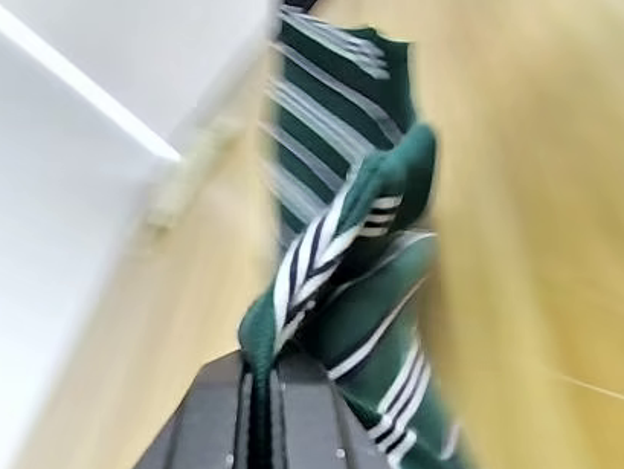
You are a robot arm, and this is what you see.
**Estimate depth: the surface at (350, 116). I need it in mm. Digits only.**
189

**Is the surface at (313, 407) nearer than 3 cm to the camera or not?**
No.

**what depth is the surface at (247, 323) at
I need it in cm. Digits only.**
8.6

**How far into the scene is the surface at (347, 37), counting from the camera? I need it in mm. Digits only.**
198

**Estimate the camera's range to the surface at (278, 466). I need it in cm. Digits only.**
5.8

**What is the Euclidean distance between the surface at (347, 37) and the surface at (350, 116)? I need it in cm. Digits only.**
3.3

